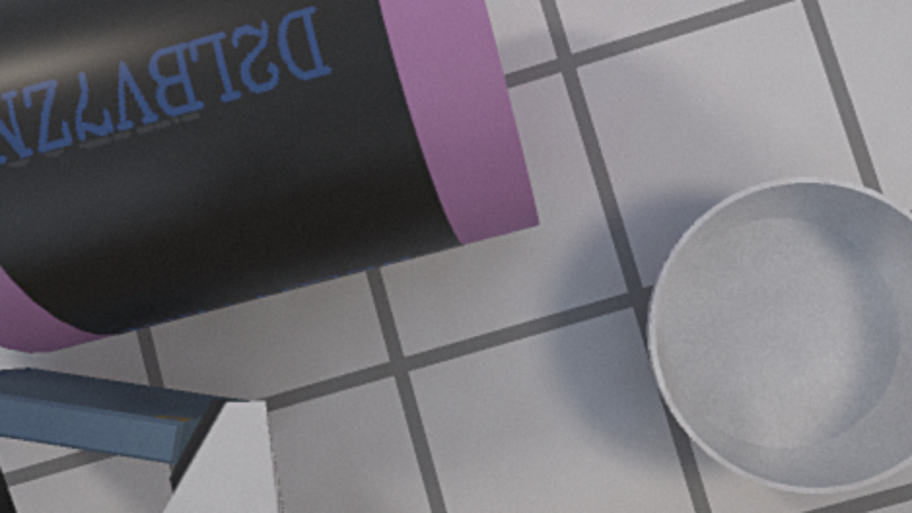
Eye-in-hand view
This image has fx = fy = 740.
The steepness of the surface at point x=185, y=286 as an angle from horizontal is 66 degrees.
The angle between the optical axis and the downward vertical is 9 degrees.
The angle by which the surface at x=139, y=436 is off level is 0 degrees.
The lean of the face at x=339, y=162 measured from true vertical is 52 degrees.
